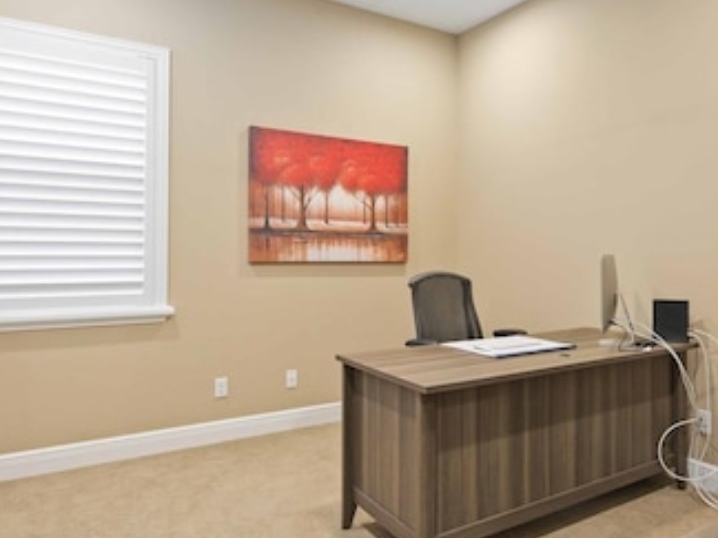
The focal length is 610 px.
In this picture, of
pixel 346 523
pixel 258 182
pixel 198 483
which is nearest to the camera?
pixel 346 523

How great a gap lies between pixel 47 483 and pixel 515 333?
8.37 ft

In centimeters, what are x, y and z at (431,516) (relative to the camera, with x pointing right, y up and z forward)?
(28, -89, 222)

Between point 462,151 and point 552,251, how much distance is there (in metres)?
1.29

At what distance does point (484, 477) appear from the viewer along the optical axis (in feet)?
7.73

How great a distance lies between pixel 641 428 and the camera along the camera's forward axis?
2816mm

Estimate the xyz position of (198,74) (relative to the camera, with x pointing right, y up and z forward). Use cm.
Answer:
(-96, 122, 390)

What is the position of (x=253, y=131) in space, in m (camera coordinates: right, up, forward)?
(-0.64, 0.90, 4.05)

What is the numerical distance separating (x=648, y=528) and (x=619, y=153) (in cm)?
200

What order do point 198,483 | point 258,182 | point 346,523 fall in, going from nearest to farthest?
point 346,523
point 198,483
point 258,182

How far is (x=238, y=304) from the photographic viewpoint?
4.09m

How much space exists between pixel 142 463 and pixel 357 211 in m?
2.05

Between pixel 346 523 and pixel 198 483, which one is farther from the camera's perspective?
pixel 198 483

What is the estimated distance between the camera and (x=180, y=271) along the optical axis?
393 cm

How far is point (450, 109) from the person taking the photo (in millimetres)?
4773

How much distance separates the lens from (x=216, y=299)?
403cm

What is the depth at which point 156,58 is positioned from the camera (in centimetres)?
378

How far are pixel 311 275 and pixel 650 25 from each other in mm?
2672

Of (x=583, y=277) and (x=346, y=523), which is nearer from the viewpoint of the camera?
(x=346, y=523)

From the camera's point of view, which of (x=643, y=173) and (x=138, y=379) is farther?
(x=138, y=379)

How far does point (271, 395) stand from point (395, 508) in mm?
1922

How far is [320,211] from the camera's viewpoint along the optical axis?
4.30m

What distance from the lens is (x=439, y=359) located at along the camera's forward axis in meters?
2.54
